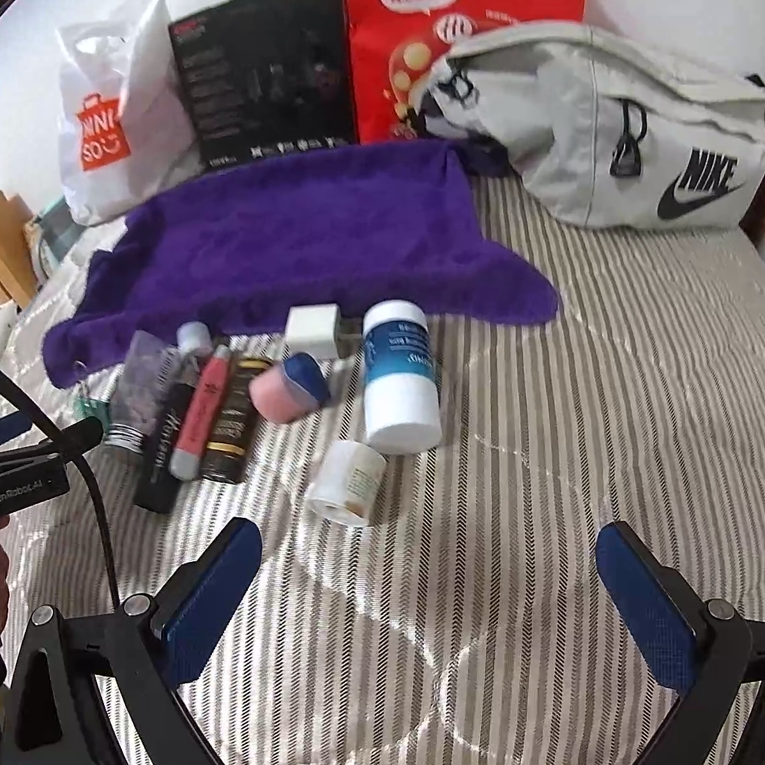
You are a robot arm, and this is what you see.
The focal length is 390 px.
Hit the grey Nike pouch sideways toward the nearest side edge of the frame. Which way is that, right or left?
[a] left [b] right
b
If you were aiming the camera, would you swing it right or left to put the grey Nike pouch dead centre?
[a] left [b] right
b
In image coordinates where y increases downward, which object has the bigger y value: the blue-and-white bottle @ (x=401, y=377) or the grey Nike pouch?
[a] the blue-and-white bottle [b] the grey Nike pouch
a
